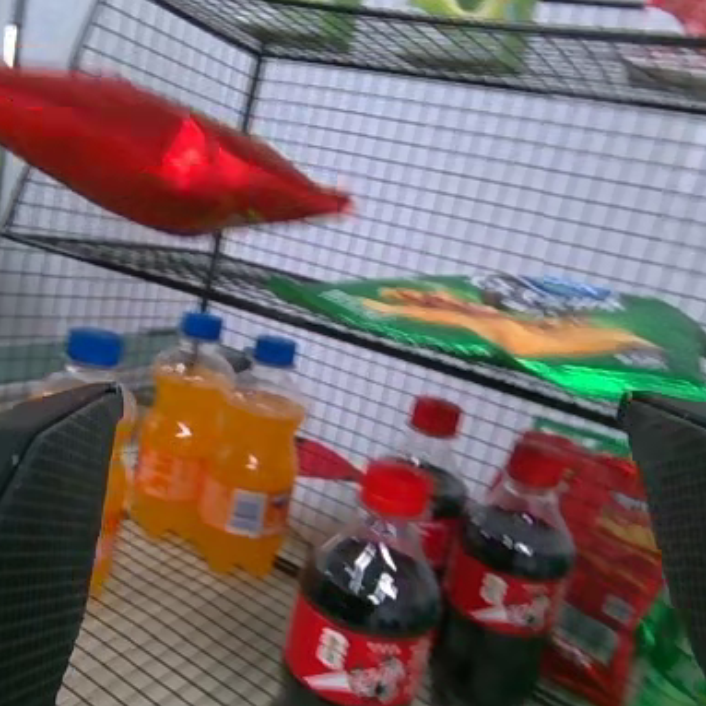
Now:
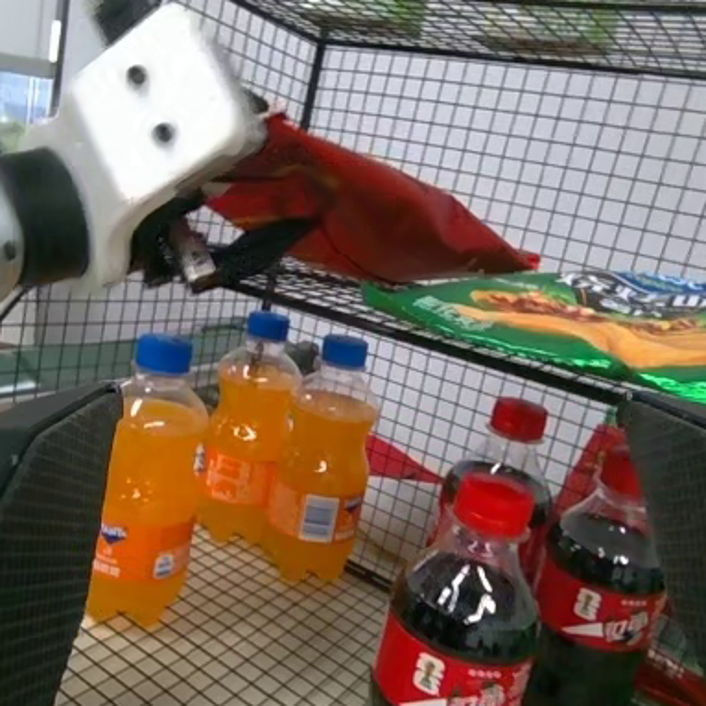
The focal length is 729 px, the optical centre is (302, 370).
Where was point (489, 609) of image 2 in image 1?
[388, 586]
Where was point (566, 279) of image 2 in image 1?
[474, 280]
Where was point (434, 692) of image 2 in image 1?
[336, 666]
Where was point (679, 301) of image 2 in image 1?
[574, 302]
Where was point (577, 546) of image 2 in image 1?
[485, 535]
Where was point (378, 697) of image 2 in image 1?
[287, 674]
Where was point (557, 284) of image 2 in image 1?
[464, 285]
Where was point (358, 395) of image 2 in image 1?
[287, 394]
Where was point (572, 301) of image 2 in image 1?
[475, 299]
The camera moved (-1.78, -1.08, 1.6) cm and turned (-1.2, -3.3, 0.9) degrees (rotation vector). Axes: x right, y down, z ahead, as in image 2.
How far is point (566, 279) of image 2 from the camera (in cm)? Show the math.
In image 1: (474, 280)
Lens distortion: small
With the camera's turn undone = (474, 280) rotated by (1.2, 3.3, -0.9) degrees = (518, 260)
Disparity in x = 518 − 566 = -48 px
Pixels from centre = 518 − 302 = 216 px
Depth = (focal length × move right − pixels from centre × move ahead) / disparity = (729 × (-1.78) − 216 × 1.6) / (-48) = (-1297.62 − 345.6) / (-48) = -1643.22 / (-48) = 34.2 cm
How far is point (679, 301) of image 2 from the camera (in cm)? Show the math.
In image 1: (574, 302)
Lens distortion: small
With the camera's turn undone = (574, 302) rotated by (1.2, 3.3, -0.9) degrees = (622, 280)
Disparity in x = 622 − 679 = -57 px
Pixels from centre = 622 − 302 = 320 px
Depth = (focal length × move right − pixels from centre × move ahead) / disparity = (729 × (-1.78) − 320 × 1.6) / (-57) = (-1297.62 − 512) / (-57) = -1809.62 / (-57) = 31.7 cm
